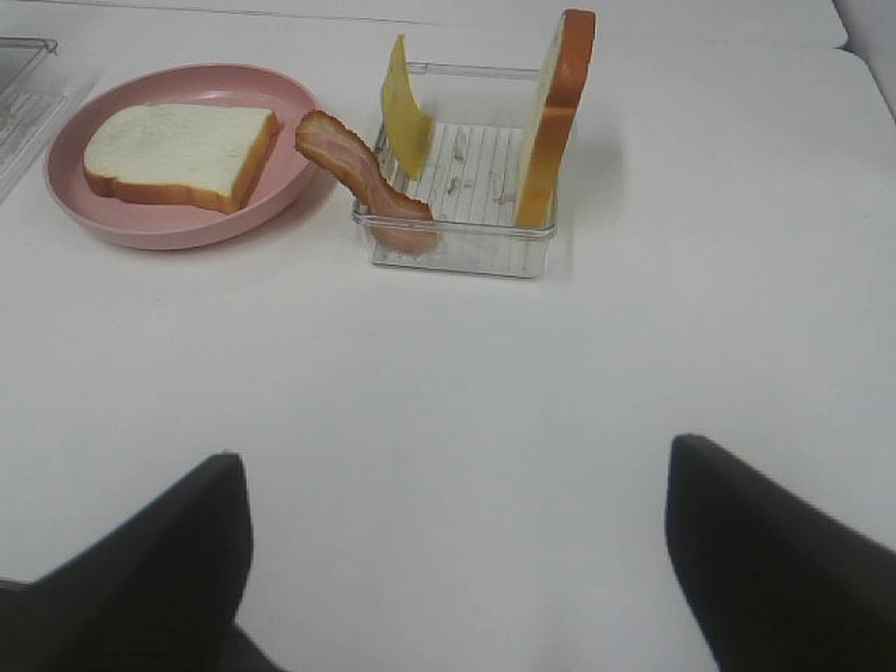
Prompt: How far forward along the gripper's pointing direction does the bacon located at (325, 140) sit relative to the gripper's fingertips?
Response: 0.357 m

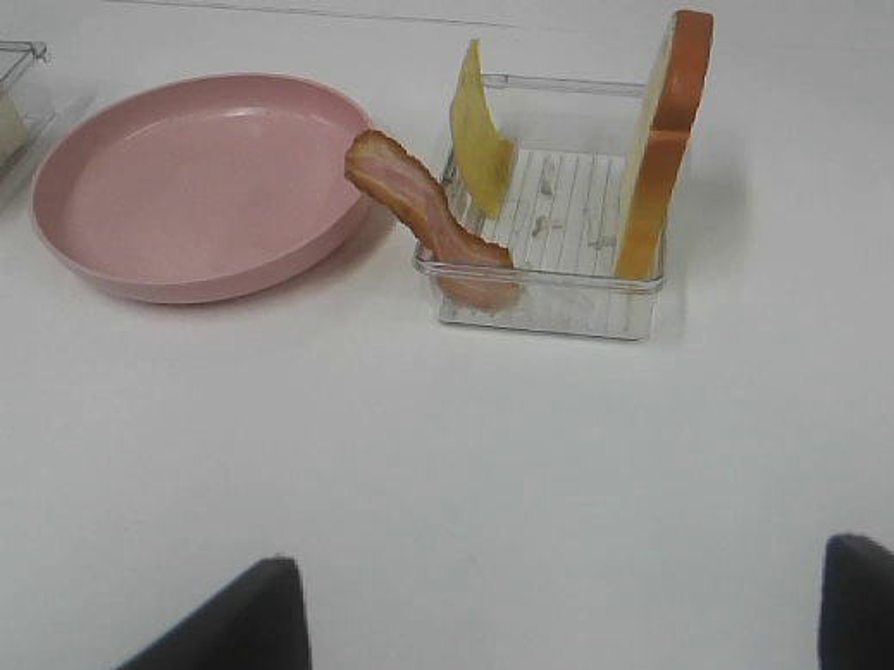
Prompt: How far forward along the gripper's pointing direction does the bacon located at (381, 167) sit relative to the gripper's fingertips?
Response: 0.357 m

